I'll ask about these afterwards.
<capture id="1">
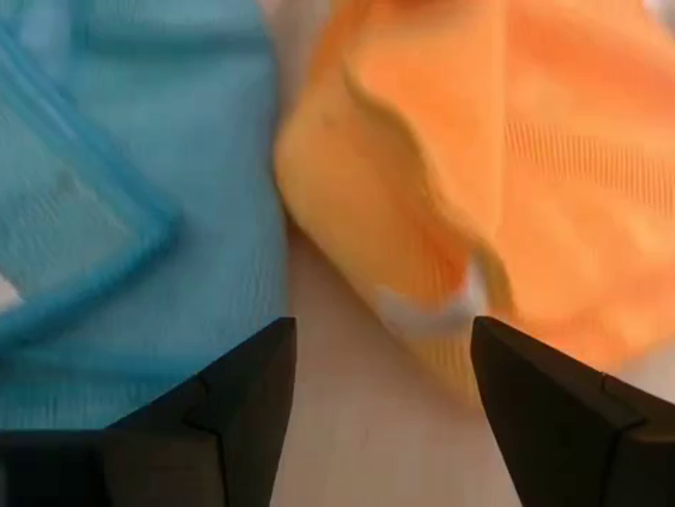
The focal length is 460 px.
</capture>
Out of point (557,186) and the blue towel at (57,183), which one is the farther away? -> Farther: point (557,186)
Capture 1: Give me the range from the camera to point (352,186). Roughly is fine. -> Its depth is about 13 centimetres.
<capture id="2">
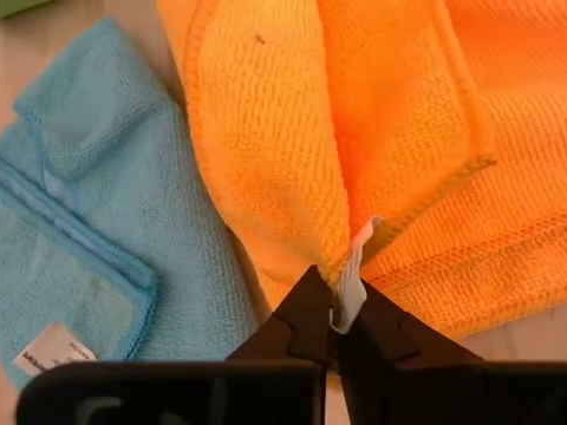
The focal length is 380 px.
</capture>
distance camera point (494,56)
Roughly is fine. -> About 14 centimetres from the camera.
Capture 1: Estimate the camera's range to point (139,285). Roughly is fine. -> 12 centimetres.
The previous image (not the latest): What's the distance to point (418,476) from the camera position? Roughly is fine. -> The camera is 13 centimetres from point (418,476).
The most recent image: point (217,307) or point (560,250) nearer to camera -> Point (560,250), it seems.
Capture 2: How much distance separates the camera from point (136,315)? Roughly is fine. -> It's 16 centimetres away.
